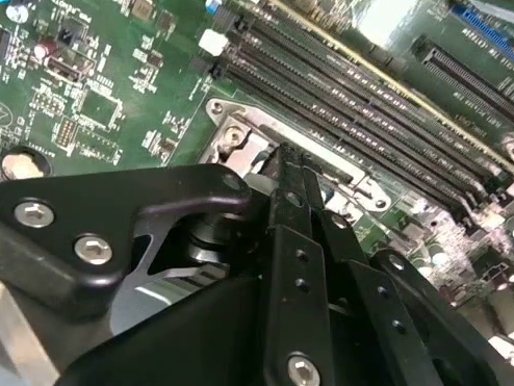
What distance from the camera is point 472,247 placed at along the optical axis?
0.720 ft

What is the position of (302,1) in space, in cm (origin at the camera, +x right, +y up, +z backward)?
(1.7, 7.3, -15.8)

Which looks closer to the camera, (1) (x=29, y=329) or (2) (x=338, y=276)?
(1) (x=29, y=329)

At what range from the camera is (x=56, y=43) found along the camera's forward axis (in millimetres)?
166

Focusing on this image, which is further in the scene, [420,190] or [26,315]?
[420,190]

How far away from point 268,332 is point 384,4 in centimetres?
13.8

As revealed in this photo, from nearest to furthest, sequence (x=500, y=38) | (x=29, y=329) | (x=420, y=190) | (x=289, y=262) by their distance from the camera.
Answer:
(x=29, y=329) → (x=289, y=262) → (x=500, y=38) → (x=420, y=190)

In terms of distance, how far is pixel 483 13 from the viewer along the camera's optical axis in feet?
0.45

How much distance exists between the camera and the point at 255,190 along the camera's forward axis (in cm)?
12.2

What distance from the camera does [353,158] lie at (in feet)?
0.64

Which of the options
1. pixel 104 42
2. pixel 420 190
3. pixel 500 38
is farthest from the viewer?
pixel 420 190

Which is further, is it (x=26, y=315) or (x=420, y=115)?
(x=420, y=115)

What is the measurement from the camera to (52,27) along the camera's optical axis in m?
0.17

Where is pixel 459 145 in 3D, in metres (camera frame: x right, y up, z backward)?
(0.092, 0.022, -0.187)

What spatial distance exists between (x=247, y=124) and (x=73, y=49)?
0.08 m

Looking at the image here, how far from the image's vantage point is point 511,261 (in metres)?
0.22

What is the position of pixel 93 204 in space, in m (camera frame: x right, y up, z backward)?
(-0.031, -0.002, -0.079)

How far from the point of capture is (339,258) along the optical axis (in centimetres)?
10.5

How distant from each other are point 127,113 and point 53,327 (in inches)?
5.41

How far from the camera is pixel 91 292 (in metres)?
0.07

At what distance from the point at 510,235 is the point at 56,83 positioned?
23.5 centimetres

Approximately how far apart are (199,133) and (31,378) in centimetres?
13.9

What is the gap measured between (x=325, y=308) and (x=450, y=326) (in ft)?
0.13
